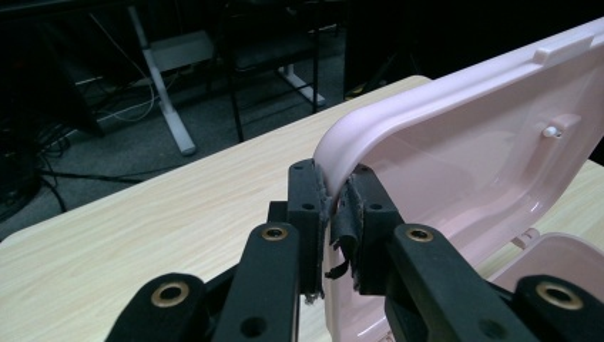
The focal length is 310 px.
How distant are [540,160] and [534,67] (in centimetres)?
14.0

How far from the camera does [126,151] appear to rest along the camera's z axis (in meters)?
1.519

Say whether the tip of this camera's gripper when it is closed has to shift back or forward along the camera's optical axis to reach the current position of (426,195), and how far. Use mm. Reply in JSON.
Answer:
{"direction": "forward", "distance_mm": 85}

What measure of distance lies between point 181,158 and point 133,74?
76.5 cm

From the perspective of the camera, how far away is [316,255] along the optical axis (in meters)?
0.080

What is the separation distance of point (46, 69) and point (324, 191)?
5.096ft

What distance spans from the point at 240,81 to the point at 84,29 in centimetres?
83.6

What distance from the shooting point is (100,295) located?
348 mm

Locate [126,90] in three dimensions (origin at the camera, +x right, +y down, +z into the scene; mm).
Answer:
(-1085, -497, 1894)

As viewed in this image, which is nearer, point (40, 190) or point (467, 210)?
point (467, 210)

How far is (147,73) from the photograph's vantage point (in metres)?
1.842

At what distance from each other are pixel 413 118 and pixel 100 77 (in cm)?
220.0

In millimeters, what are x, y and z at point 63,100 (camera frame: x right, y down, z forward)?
(-1023, -303, 1314)

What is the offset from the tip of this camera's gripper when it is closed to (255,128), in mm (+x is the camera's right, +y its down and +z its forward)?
(-252, -228, 1508)

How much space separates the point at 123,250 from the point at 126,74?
70.36 inches

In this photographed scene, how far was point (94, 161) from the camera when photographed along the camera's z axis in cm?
147.5

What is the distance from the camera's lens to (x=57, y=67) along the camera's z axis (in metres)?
1.132

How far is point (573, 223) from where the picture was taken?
1.313 ft

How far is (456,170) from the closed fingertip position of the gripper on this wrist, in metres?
0.125

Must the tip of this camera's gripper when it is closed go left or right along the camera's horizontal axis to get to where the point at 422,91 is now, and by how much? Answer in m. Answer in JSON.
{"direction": "right", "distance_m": 0.032}

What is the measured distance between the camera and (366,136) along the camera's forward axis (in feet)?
0.311

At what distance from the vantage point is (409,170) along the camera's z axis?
17.6 centimetres

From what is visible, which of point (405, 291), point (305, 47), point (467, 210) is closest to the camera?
point (405, 291)

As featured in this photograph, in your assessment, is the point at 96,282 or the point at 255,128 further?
the point at 255,128

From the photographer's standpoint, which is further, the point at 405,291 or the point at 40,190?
the point at 40,190

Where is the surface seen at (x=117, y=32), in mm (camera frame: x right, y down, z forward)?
(-894, -674, 1486)

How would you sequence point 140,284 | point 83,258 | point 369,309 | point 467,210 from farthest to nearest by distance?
point 83,258, point 140,284, point 467,210, point 369,309
